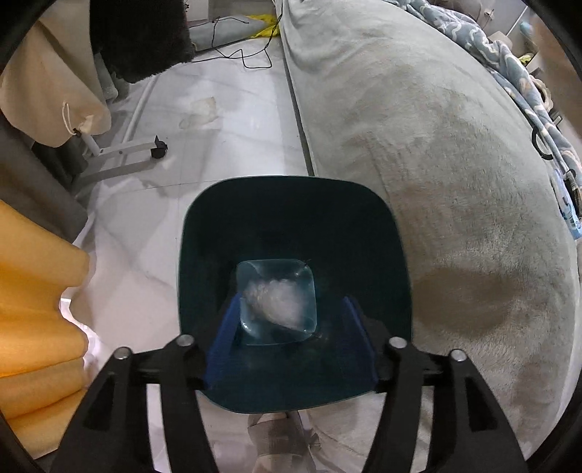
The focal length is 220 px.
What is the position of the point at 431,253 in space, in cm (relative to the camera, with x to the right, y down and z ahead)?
(13.0, 1.1, 17.4)

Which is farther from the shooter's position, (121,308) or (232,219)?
(121,308)

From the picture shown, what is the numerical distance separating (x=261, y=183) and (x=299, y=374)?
0.753ft

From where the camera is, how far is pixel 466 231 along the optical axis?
0.14m

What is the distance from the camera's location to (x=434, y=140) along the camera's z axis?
0.532ft

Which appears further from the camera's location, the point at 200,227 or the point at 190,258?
the point at 200,227

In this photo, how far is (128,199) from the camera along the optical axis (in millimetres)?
458

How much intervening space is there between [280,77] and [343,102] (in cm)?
58.5

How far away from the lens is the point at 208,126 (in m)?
0.57

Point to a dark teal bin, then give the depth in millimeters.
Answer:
(291, 218), 300 millimeters

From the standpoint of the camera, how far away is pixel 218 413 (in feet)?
1.20

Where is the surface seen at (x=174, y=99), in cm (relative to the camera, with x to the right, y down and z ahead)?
(-40.1, -49.3, 58.6)

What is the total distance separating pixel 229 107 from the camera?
604mm

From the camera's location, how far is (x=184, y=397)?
48 mm

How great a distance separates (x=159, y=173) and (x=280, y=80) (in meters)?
0.56

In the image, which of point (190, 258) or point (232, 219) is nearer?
point (190, 258)

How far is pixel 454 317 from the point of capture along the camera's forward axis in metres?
0.14

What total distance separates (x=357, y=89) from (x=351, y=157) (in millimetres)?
107
